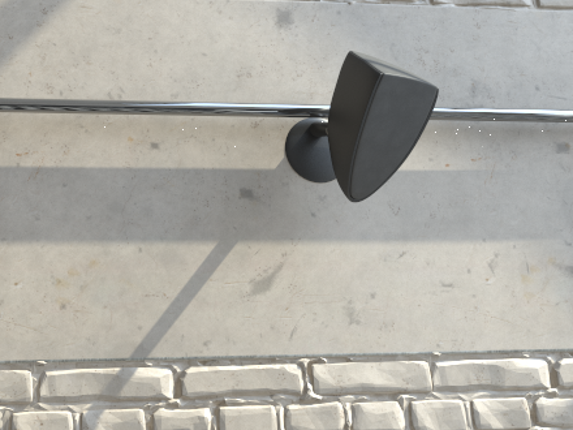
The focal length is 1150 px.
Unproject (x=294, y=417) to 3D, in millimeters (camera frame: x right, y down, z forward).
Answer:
(12, 396, 2365)

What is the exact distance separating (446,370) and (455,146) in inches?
19.1

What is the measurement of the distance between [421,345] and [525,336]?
0.77 ft

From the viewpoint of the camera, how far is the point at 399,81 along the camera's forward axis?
224cm

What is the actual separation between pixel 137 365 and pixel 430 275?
66 centimetres

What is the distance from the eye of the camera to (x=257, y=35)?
8.29 feet

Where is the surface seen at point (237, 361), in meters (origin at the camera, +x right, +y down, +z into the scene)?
(-0.10, 0.29, 2.36)

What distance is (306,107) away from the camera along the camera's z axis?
2.47m

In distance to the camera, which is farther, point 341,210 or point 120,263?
point 341,210

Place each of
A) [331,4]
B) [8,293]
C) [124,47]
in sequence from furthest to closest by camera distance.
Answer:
1. [331,4]
2. [124,47]
3. [8,293]

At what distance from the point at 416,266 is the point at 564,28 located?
0.71 m

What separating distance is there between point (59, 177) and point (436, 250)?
2.69 ft

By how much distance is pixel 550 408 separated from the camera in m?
2.54

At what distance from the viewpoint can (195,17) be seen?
2.49 meters

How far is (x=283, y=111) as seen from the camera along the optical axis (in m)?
2.45

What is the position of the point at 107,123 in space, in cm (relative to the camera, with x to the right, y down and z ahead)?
(-37, -19, 238)

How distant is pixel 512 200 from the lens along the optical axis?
2.62 m

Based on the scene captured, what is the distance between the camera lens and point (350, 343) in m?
2.44

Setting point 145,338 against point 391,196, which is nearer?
point 145,338

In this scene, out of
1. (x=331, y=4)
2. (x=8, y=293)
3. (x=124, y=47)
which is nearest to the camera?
(x=8, y=293)

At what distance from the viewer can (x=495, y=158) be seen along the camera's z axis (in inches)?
104

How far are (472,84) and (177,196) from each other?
742 mm

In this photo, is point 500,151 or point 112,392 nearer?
point 112,392
